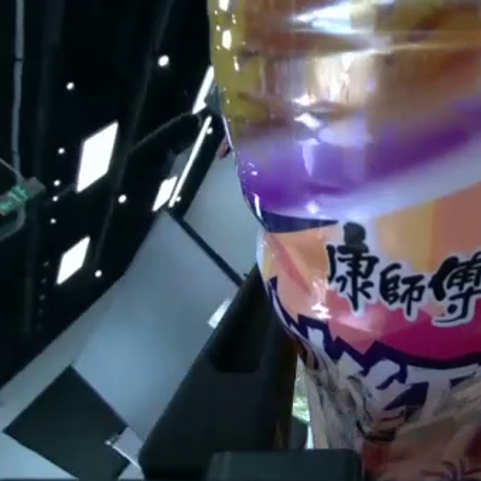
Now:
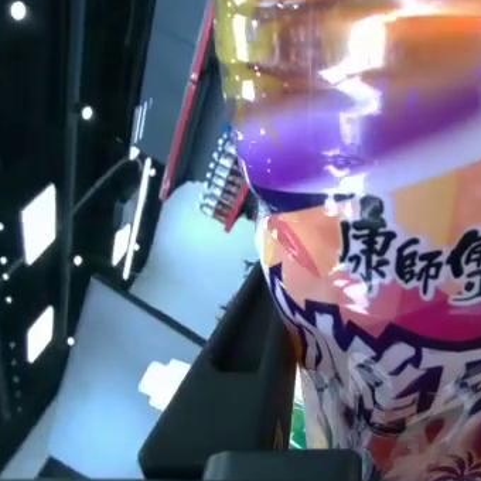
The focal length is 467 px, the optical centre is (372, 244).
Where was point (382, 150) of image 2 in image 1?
moved
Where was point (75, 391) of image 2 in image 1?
[116, 316]
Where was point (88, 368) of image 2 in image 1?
[134, 297]
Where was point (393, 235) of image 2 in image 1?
moved
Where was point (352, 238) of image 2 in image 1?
moved
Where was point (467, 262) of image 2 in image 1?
moved
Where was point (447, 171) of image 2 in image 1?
moved
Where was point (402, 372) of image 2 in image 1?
moved
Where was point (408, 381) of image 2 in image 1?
moved
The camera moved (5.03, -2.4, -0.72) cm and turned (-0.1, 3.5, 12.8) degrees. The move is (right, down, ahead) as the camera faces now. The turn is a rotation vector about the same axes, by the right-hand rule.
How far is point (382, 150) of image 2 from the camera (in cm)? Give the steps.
Match in image 1: it moved, so can't triangulate
Depth: about 5.7 cm
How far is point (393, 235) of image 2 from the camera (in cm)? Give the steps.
Match in image 1: it moved, so can't triangulate
Depth: about 6.2 cm
